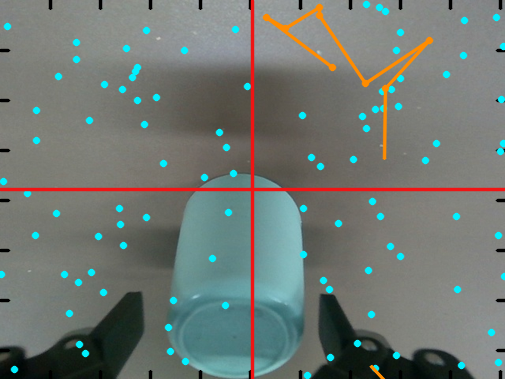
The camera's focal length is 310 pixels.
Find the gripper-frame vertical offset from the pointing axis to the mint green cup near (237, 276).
33 millimetres up
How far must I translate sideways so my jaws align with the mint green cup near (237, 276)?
4 millimetres to the right
